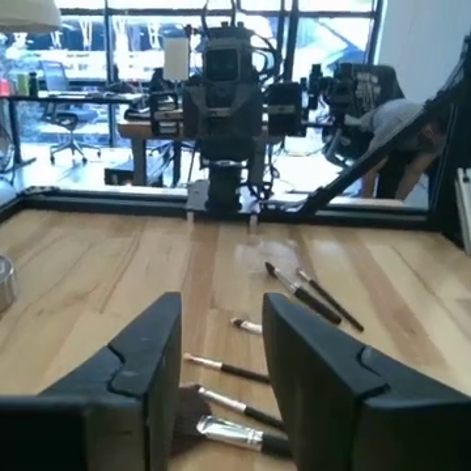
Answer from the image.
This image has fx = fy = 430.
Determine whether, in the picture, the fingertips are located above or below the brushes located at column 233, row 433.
Above
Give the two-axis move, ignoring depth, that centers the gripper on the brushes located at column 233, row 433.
Right: 0.023 meters and down: 0.173 meters
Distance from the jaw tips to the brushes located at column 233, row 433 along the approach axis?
0.135 meters
